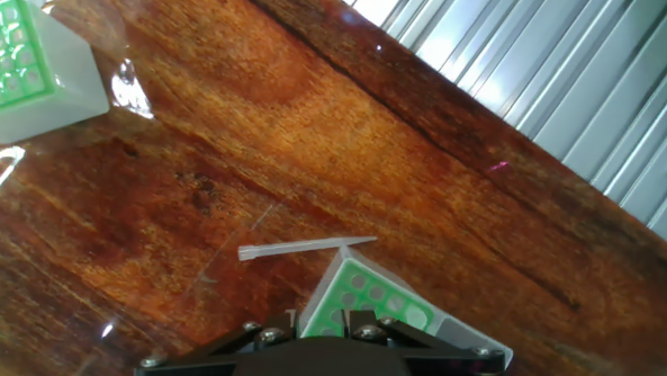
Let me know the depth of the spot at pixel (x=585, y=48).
56.1cm, roughly.
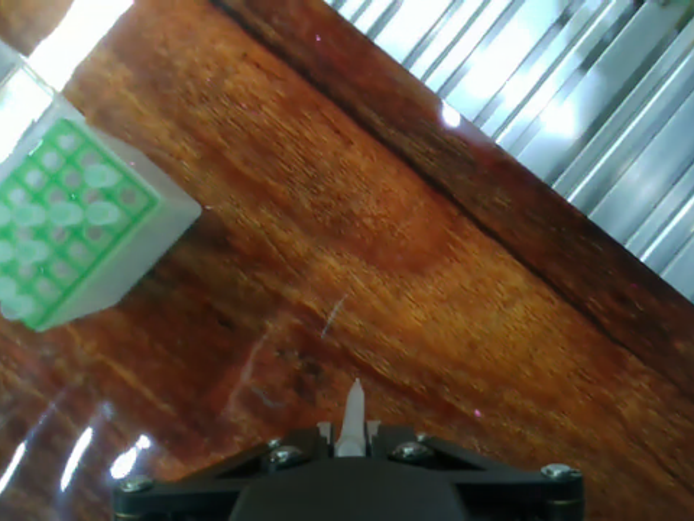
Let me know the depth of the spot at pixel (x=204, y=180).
57.3cm, roughly.
